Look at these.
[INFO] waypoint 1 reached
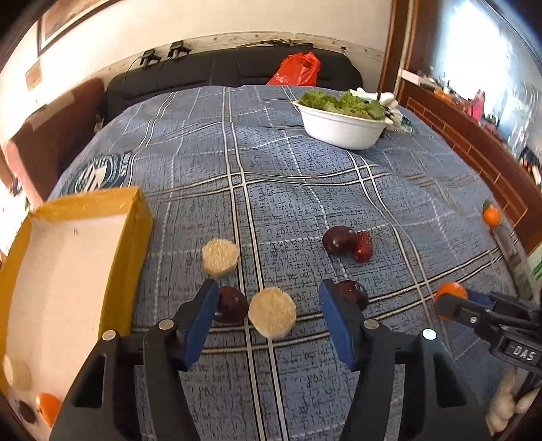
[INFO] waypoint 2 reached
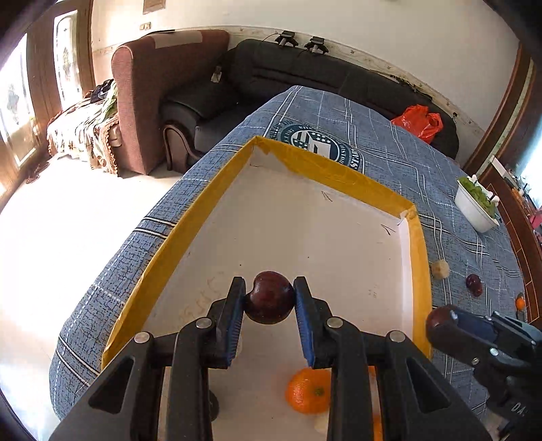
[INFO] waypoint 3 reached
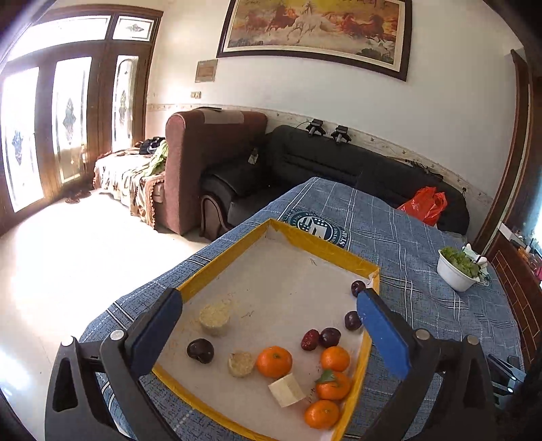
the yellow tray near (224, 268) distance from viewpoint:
12.2 inches.
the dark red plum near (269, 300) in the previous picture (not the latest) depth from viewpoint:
4.1 inches.
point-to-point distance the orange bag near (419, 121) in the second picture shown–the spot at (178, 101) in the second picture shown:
52.5 inches.
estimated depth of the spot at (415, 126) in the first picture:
15.7 inches.
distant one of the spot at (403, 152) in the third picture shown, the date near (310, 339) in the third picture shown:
The spot at (403, 152) in the third picture shown.
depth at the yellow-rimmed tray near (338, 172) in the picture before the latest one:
9.6 inches.
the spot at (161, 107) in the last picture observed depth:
90.7 inches.
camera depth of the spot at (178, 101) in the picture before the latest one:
36.8 inches.
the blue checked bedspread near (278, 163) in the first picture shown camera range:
10.1 inches.
